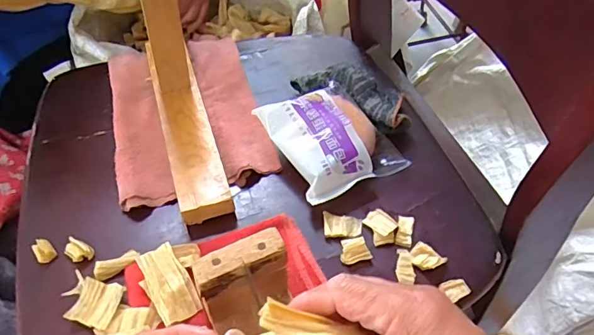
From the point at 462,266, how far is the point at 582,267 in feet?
1.24

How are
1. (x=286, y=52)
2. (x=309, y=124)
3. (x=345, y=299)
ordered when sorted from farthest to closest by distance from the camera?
(x=286, y=52)
(x=309, y=124)
(x=345, y=299)

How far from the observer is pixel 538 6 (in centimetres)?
33.6

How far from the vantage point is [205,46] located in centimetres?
56.4

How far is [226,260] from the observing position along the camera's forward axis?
292 millimetres

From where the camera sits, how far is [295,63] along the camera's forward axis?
0.55m

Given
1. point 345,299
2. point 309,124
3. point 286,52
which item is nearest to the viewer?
point 345,299

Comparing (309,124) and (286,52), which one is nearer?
(309,124)

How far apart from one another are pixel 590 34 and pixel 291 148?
24.2 cm

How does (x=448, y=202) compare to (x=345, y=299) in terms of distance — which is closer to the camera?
(x=345, y=299)

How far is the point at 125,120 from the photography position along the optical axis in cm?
47.7

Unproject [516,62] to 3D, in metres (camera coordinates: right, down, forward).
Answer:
(0.172, -0.082, 0.359)

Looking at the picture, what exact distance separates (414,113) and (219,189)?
234 mm

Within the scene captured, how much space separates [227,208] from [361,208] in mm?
119

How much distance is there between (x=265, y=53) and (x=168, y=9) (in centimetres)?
16.0

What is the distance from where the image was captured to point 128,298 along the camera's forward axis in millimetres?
357

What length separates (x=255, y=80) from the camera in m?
0.54

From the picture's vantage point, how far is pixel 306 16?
61.8cm

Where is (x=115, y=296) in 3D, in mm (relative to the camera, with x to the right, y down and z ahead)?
(-141, 100, 358)

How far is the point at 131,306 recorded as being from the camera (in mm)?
351

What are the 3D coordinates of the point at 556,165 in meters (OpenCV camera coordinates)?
(0.178, -0.002, 0.314)

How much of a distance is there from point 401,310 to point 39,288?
29.1cm

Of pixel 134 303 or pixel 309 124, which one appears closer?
pixel 134 303
